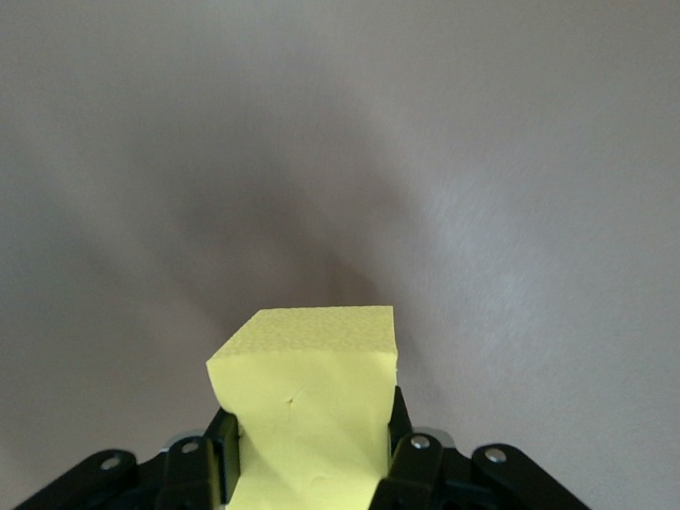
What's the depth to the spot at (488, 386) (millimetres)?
The distance between the lens and the spot at (488, 386) is 212 millimetres.
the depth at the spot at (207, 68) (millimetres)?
From the lens, the spot at (207, 68) is about 209 millimetres away.
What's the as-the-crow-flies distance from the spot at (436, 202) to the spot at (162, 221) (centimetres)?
Straight-line distance, the spot at (436, 202) to the spot at (162, 221): 14.5 centimetres.
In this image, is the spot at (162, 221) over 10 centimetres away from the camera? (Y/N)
Y
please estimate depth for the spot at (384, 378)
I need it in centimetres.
The depth of the spot at (384, 378) is 12.4 centimetres.
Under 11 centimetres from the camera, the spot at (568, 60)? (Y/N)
N
